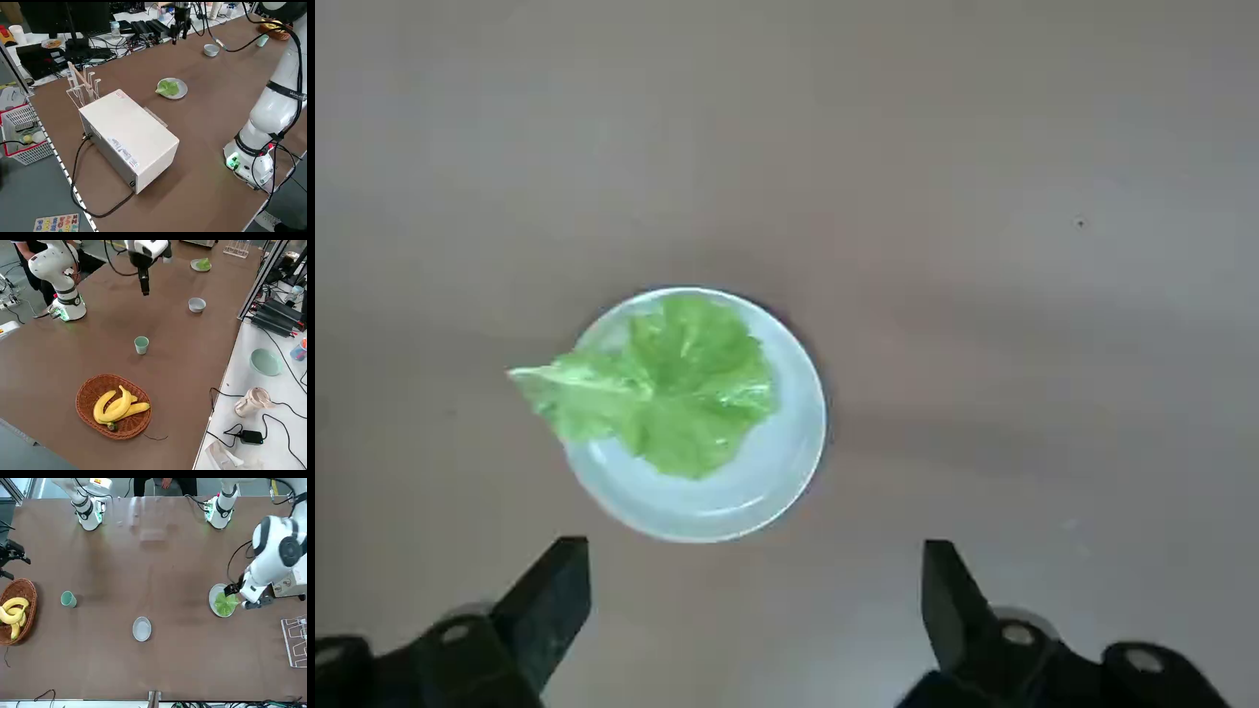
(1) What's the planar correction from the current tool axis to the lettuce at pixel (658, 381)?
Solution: 3.4 in left and 0.3 in up
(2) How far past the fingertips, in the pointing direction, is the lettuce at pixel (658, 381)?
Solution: 9.5 in
